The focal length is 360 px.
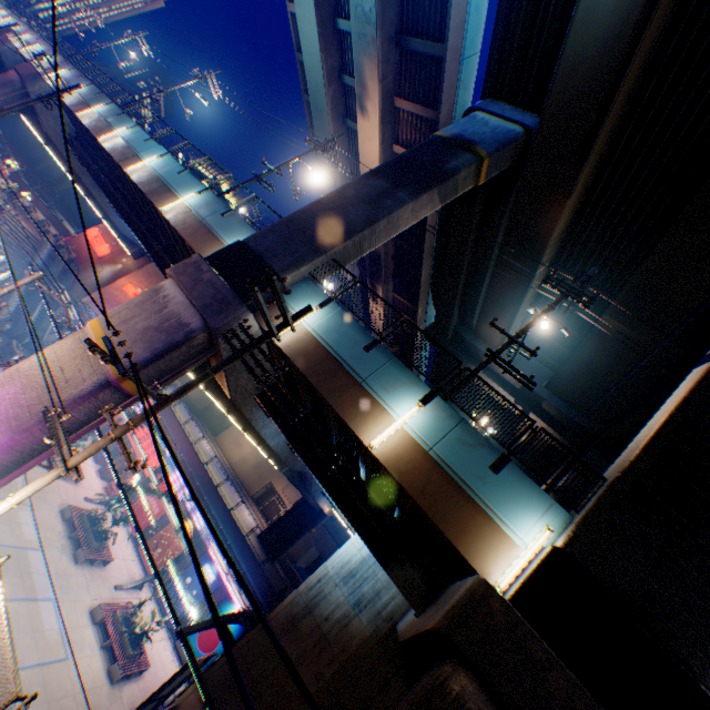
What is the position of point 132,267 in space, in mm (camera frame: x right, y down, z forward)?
(-25337, -9920, 40438)

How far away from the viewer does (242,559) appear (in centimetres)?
2688

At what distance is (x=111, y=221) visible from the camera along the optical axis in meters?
36.9

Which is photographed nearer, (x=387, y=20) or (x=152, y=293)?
(x=152, y=293)

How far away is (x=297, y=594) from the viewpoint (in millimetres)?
15383

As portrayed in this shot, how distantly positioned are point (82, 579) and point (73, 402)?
17.5m

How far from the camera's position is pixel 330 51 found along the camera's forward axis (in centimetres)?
2241

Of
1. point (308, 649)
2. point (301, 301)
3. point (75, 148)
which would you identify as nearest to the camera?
point (301, 301)

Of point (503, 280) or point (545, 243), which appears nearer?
point (545, 243)

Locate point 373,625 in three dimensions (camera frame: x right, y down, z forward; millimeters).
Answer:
(751, 11087, 14570)

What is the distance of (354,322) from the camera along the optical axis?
475 inches

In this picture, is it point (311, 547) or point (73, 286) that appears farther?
point (311, 547)

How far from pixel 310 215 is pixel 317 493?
21947mm

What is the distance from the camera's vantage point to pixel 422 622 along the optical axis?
859 cm

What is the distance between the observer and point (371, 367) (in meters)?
11.0

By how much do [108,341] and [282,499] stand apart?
1887 inches

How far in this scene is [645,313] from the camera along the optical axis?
16.8 meters

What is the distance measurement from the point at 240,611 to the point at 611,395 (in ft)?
76.6

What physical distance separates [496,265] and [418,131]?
31.1 ft

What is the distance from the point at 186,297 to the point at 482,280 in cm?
1830

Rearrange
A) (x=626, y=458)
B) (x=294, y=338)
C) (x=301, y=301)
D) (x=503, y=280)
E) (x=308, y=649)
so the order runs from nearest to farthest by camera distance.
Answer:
(x=626, y=458), (x=294, y=338), (x=301, y=301), (x=308, y=649), (x=503, y=280)

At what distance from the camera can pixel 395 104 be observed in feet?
70.1

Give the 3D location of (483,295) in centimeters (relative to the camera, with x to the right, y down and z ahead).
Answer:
(898, -416, 2489)
